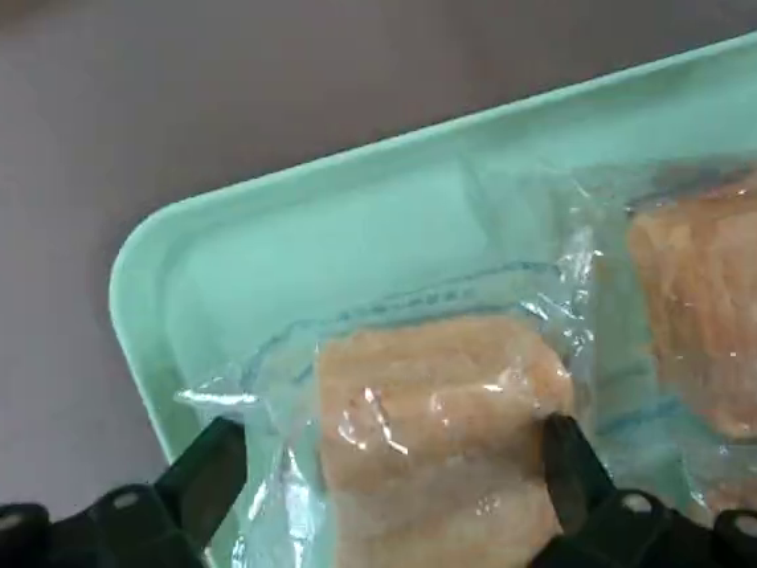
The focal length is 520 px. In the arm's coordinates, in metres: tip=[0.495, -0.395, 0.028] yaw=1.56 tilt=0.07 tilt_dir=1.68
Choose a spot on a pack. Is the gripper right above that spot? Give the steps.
Pack: at (437, 389)
Where the gripper would land: (398, 424)
Gap right in the picture ≈ 0.011 m
Gap up in the picture ≈ 0.017 m
Picture right, in the arm's axes = (cos(yaw), sin(yaw)) = (cos(1.56), sin(1.56)) = (0.011, 1.000)
Picture up, in the arm's axes = (-sin(yaw), cos(yaw)) = (-1.000, 0.011)
Move = gap right × picture right + gap up × picture up = 0.011 × (0.011, 1.000) + 0.017 × (-1.000, 0.011) = (-0.017, 0.011) m
New position = tip + move = (0.495, -0.395) + (-0.017, 0.011) = (0.478, -0.384) m
Distance to move = √((-0.017)² + 0.011²) = 0.02025 m
Lined up (within 0.02 m)? 0.02025 ≥ 0.02, so no
